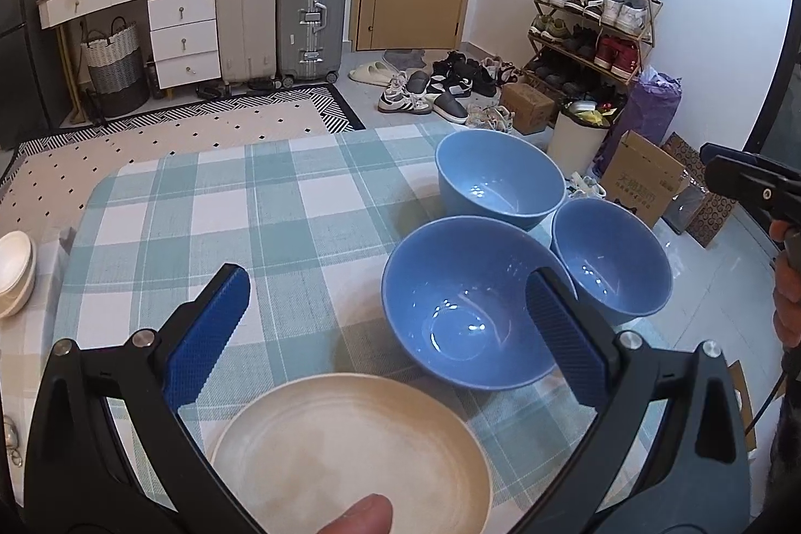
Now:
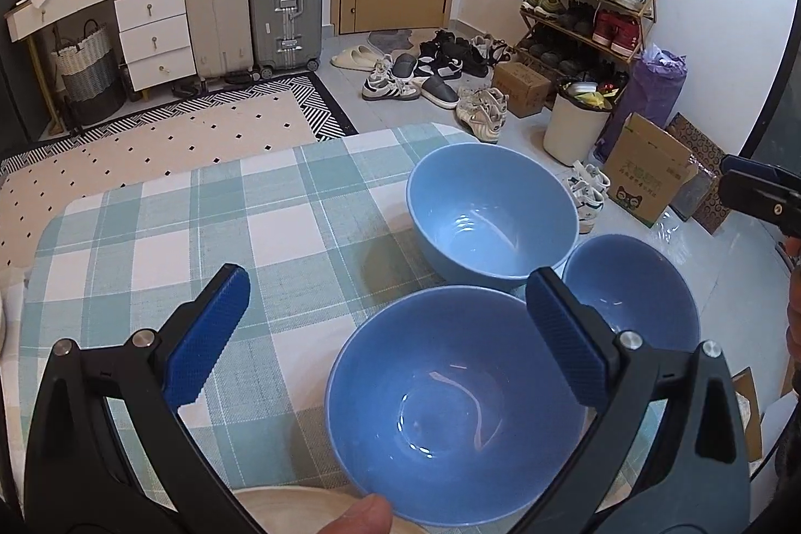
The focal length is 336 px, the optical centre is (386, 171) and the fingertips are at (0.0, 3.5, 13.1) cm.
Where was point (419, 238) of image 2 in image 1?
[441, 199]
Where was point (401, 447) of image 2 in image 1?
[431, 351]
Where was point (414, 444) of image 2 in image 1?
[442, 351]
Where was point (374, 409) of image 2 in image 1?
[409, 319]
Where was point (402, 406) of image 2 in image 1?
[432, 323]
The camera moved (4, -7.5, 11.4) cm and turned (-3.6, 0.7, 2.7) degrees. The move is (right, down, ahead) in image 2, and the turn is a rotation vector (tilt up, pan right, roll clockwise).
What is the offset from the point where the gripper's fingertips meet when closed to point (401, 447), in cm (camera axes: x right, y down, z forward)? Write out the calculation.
Same point in image 1: (431, 351)
Lens distortion: too large to triangulate
Estimated depth: about 22.5 cm
Right of the camera: about 1.3 cm
Down from the camera: about 24.8 cm
Offset = (right, down, depth) - fingertips = (1.3, 24.8, 22.5) - (0.0, 3.5, 13.1) = (1.3, 21.3, 9.4) cm
Between the fingers? no
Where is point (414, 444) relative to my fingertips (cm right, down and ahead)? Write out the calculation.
Same point in image 1: (442, 351)
Lens distortion: too large to triangulate
Estimated depth: about 23.1 cm
Right of the camera: about 2.5 cm
Down from the camera: about 25.1 cm
Offset = (right, down, depth) - fingertips = (2.5, 25.1, 23.1) - (0.0, 3.5, 13.1) = (2.5, 21.6, 10.0) cm
Between the fingers? no
